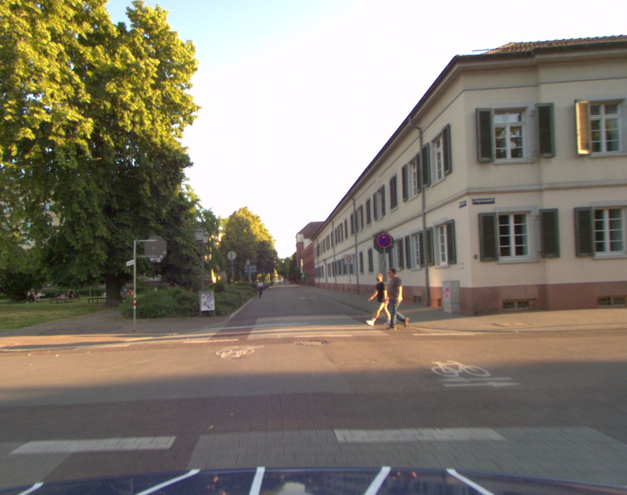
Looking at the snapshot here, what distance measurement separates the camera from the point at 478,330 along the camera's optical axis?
10985mm

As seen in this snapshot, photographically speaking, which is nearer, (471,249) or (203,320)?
(471,249)

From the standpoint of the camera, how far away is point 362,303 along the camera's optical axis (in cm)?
2156

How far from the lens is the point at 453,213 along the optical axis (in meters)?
14.5

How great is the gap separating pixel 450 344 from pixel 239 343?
524 cm

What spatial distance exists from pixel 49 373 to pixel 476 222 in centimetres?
1298

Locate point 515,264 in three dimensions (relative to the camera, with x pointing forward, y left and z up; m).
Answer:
(13.38, -6.51, -0.63)

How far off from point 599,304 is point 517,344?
6743 millimetres

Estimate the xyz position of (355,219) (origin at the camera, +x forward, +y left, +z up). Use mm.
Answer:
(31495, -3093, 2197)

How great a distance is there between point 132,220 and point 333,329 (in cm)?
1541

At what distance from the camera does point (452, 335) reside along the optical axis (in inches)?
408

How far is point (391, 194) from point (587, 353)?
15.0m

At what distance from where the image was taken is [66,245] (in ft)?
64.2

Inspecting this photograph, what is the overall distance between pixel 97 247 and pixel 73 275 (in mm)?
2198

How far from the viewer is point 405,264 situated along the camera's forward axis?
19778mm

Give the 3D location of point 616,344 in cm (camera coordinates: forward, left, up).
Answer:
(854, -617, -207)

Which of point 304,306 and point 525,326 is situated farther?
point 304,306

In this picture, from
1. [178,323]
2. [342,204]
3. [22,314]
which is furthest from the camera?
[342,204]

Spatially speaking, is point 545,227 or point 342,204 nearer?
point 545,227

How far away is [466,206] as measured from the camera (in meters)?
13.6

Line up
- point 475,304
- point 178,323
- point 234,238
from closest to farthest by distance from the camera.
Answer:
1. point 475,304
2. point 178,323
3. point 234,238

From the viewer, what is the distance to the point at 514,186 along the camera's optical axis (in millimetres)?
13613

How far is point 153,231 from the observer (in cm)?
2163
